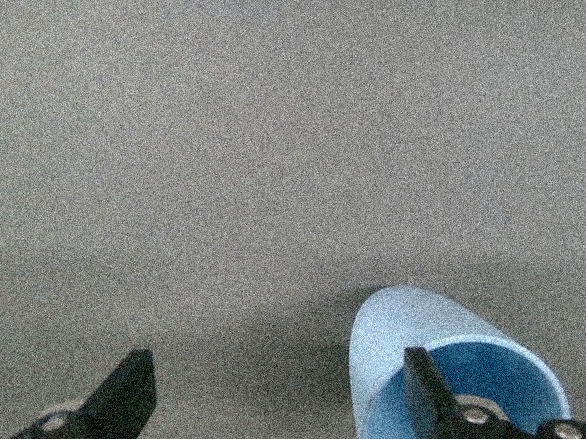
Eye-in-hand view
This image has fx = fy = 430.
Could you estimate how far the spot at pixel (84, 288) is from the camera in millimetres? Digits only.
257

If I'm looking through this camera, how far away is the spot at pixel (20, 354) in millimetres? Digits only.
261

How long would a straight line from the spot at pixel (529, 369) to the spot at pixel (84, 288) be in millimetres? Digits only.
238

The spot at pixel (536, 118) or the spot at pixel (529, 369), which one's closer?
spot at pixel (529, 369)

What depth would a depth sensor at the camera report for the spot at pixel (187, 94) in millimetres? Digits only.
244

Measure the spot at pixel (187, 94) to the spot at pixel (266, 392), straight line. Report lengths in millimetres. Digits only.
183

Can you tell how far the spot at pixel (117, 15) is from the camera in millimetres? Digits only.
240

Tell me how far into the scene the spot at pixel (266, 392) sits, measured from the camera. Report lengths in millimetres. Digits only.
262

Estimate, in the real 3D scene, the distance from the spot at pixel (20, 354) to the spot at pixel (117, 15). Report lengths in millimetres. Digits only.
208

